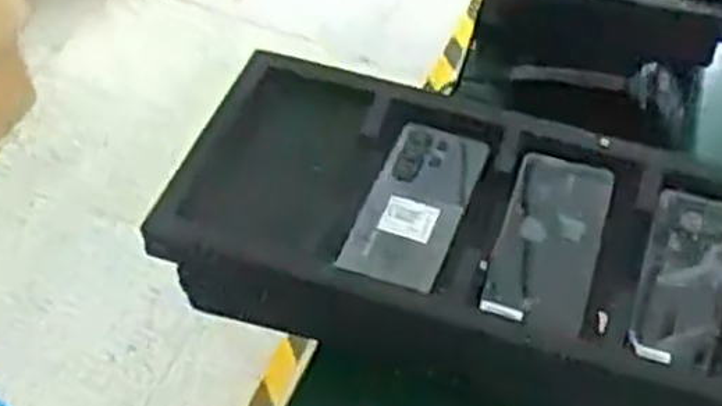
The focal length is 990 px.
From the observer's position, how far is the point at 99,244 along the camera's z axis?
1.793 m

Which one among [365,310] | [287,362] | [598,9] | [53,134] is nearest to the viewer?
[365,310]

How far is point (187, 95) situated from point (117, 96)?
0.473ft

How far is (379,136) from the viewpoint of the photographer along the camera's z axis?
84.4 cm

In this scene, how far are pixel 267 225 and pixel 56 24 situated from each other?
1331 millimetres

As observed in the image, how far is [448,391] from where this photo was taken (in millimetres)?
736

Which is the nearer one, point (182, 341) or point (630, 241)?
point (630, 241)

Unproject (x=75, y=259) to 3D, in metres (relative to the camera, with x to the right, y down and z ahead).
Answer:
(-0.502, 0.100, 1.759)

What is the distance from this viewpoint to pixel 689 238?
30.23 inches

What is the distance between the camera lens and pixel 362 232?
767 mm

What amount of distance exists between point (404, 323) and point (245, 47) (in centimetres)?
151.7

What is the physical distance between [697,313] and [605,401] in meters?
0.110

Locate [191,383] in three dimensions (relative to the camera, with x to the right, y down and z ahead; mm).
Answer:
(-284, 302, 1660)

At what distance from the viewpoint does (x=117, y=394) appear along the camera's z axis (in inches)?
64.39

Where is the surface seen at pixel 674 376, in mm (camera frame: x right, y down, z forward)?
(214, 118, 669)

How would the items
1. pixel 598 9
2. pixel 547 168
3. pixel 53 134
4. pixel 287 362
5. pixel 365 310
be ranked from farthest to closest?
pixel 53 134
pixel 287 362
pixel 598 9
pixel 547 168
pixel 365 310

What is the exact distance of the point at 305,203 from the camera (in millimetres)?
787

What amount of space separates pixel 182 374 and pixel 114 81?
0.613 meters

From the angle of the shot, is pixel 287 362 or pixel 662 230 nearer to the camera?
pixel 662 230

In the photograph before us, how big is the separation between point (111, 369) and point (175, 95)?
594mm

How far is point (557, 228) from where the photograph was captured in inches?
30.63

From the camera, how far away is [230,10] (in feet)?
7.197

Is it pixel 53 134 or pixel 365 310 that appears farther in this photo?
pixel 53 134
